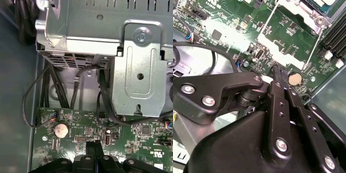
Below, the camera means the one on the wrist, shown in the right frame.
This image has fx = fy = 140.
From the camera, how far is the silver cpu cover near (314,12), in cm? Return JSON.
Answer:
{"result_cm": 16.0}
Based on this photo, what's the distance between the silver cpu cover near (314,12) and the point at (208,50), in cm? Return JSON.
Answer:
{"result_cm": 14.9}
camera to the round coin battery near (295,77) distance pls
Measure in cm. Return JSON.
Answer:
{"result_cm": 20.5}
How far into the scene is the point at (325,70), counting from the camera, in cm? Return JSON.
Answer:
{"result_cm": 20.3}
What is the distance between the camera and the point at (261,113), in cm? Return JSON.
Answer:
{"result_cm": 8.7}
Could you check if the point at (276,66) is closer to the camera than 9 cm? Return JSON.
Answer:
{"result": false}
